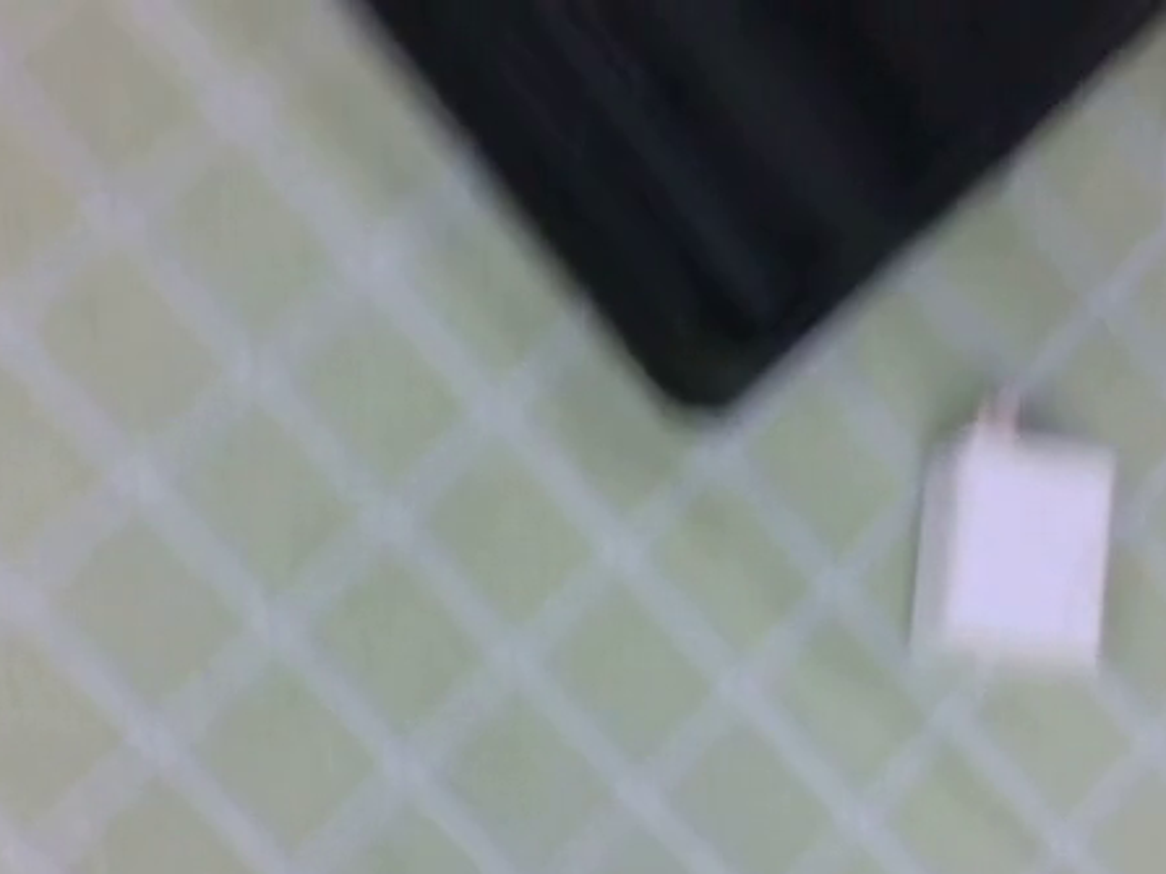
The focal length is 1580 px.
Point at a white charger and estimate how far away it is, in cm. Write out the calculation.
Position in the image: (1016, 554)
Edges: (918, 524), (1110, 545)
Size in the image = sqrt((1110 - 918)^2 + (545 - 524)^2) = 193 px
Actual size: about 5.1 cm
Depth = focal length * actual size / size in the image = 1580 * 5.1 / 193 = 41.8 cm
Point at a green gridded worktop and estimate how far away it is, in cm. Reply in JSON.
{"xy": [269, 781], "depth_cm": 39.7}
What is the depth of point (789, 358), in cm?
41.8
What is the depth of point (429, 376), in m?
0.416
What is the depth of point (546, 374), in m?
0.424
